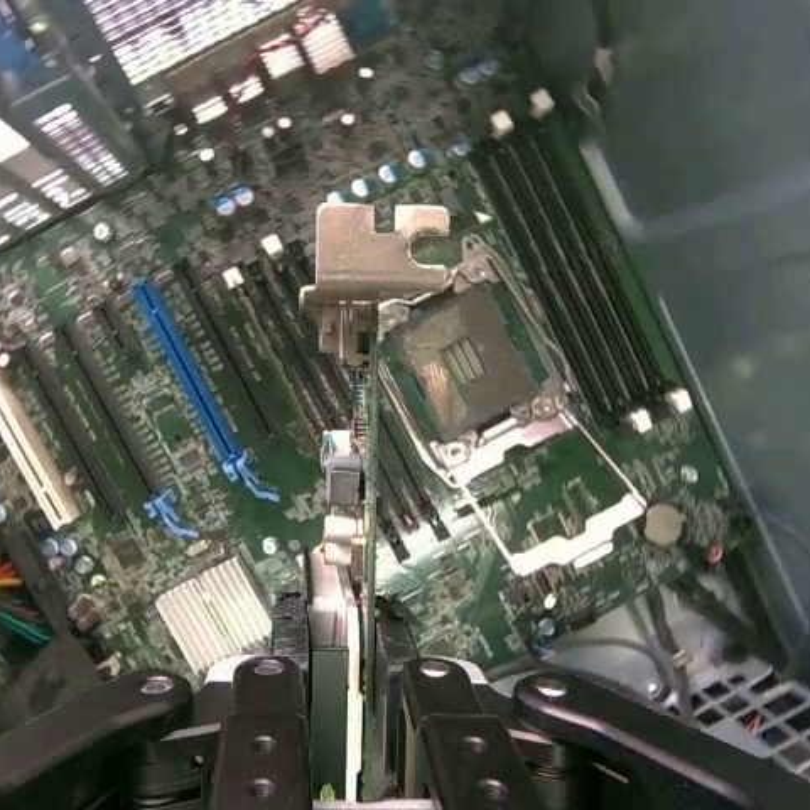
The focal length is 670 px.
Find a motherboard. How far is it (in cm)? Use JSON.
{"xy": [145, 388], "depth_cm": 30.7}
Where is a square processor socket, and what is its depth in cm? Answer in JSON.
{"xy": [461, 355], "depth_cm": 31.0}
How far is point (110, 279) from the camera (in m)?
0.30
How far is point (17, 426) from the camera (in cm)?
29.5
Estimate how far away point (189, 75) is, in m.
0.27
